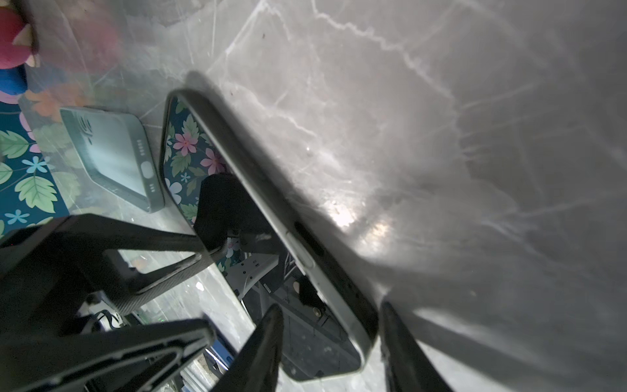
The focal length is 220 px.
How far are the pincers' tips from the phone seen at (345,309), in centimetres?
1.0 centimetres.
